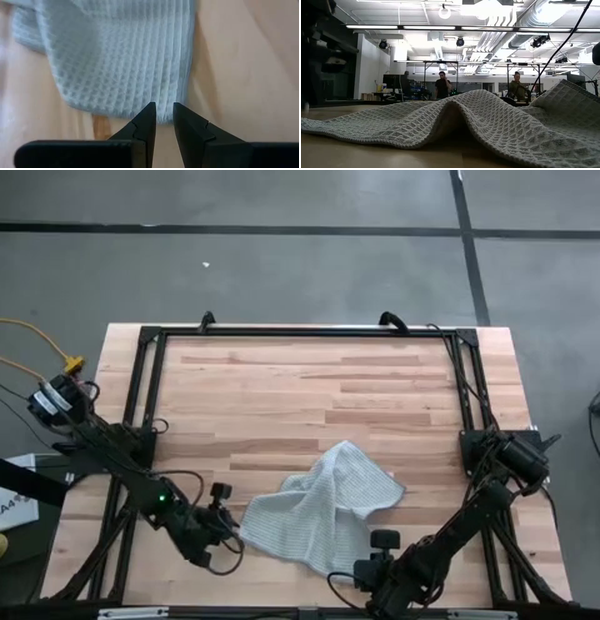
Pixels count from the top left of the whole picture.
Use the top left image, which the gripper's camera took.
Lining the jaws up with the towel @ [122, 55] requires a translation of 38 mm left and 32 mm up.
Only counting the approach direction, the towel @ [122, 55] is forward of the fingertip plane by 55 mm.
